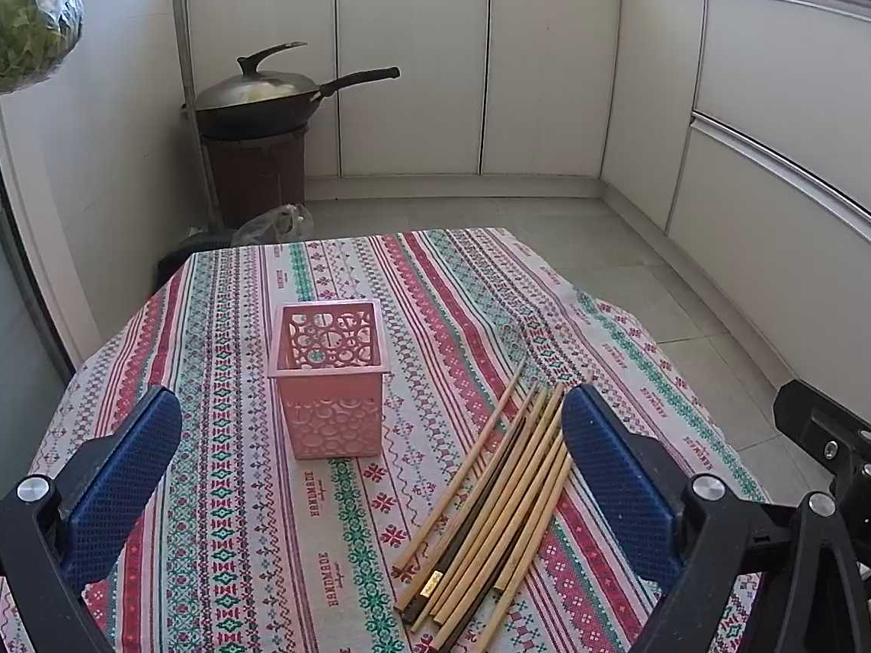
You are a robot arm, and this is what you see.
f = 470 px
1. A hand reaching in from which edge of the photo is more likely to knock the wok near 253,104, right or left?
left
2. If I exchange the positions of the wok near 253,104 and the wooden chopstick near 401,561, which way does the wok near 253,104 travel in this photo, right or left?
right
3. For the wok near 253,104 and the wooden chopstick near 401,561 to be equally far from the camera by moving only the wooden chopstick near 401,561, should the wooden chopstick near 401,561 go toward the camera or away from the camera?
away from the camera
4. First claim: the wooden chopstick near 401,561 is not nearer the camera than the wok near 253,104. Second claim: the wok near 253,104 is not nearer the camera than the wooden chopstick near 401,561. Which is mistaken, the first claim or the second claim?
the first claim
